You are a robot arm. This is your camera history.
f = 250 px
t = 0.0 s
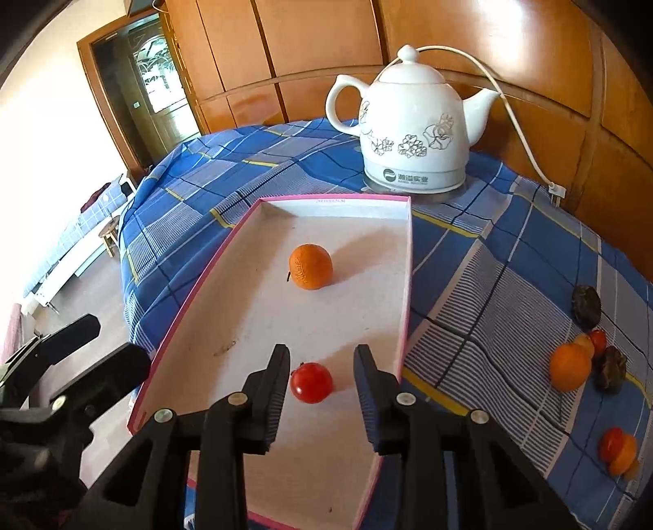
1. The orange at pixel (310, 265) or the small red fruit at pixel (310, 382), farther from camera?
the orange
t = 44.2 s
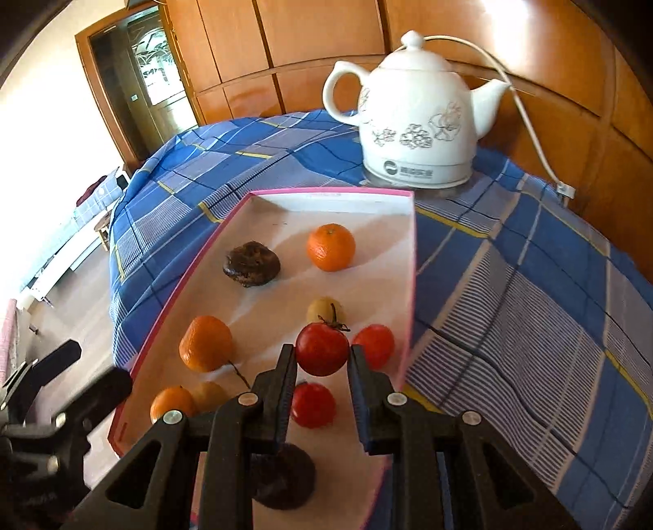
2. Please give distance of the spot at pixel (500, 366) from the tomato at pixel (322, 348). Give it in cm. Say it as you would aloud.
twelve centimetres
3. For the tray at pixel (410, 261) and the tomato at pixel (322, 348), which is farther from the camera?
the tray
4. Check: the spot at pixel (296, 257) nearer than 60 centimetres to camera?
yes
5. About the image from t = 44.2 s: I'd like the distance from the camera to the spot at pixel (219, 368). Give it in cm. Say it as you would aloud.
seventeen centimetres
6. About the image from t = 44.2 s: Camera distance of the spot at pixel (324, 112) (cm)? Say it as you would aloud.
fifty-one centimetres
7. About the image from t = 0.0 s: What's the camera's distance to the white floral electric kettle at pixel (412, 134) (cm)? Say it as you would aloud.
twenty-two centimetres
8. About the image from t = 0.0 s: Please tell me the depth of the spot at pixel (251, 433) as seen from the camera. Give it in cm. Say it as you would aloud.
six centimetres
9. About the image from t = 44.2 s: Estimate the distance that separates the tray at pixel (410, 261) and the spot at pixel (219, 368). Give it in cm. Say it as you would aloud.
sixteen centimetres
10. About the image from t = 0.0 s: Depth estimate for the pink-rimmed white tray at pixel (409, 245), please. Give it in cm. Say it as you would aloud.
twenty centimetres
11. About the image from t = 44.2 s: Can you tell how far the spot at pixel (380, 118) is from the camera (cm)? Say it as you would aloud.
twenty-two centimetres
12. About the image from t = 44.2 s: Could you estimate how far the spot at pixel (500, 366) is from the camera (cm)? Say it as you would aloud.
thirteen centimetres
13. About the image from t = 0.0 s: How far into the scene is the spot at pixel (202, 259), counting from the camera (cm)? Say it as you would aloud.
twenty-seven centimetres
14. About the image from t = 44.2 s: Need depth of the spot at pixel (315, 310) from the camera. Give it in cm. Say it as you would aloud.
seventeen centimetres
